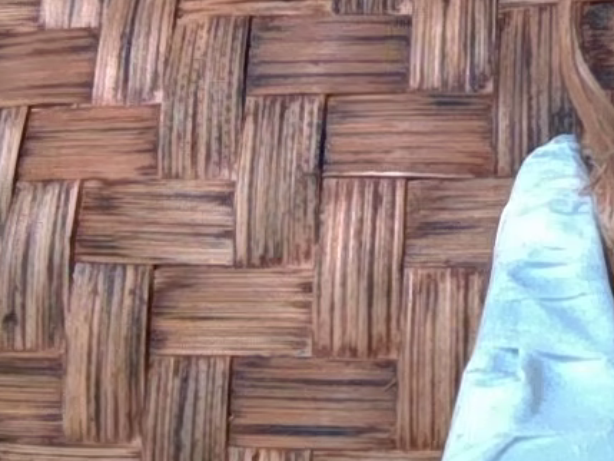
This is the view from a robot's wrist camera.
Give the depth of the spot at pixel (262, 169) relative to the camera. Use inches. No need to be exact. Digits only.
6
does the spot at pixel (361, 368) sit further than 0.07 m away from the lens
Yes
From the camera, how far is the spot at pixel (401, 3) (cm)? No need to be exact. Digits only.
16
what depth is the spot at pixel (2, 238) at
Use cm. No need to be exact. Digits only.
17
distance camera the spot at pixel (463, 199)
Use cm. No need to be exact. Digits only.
15
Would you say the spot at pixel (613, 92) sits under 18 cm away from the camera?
Yes
